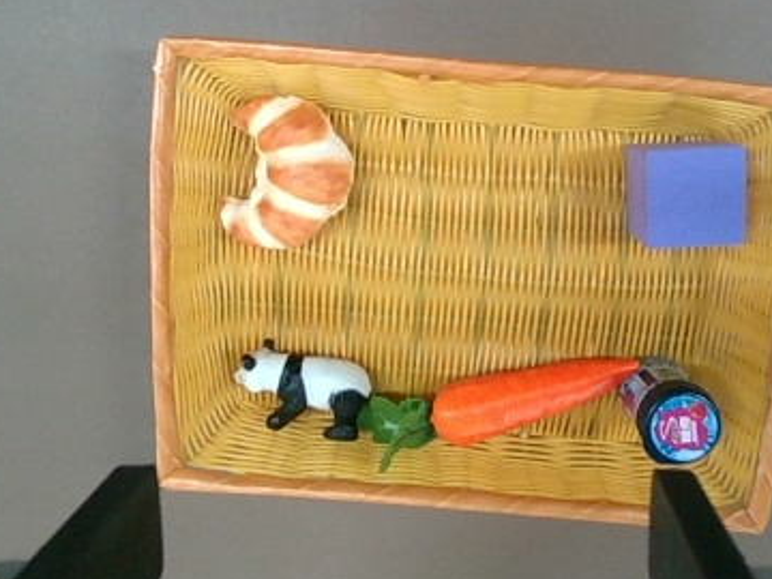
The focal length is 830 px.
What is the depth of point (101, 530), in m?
0.127
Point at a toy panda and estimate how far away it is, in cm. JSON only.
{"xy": [309, 382], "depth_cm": 55.0}
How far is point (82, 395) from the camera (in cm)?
58.4
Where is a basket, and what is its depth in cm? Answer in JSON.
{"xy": [481, 254], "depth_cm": 56.9}
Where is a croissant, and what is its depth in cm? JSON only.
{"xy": [305, 172], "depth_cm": 51.3}
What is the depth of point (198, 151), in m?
0.533
